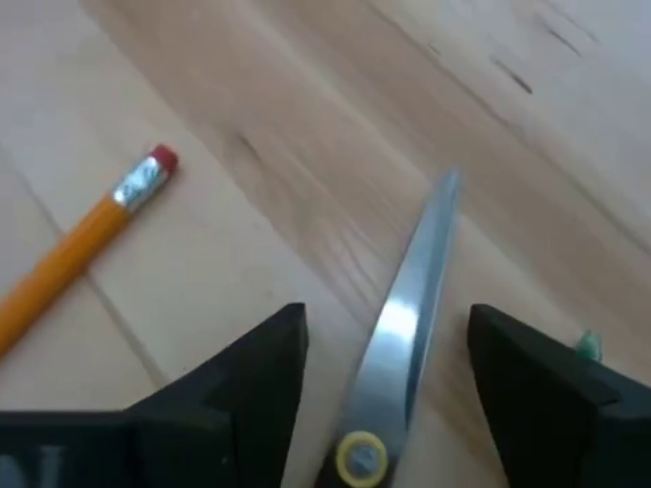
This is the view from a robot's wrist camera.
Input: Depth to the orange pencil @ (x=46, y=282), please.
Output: 106 mm
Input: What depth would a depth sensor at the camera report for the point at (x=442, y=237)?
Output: 116 mm
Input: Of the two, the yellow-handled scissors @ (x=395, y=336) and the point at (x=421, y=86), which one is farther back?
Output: the point at (x=421, y=86)
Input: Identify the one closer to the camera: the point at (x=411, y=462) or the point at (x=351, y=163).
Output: the point at (x=411, y=462)
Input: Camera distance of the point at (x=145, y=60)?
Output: 133 mm
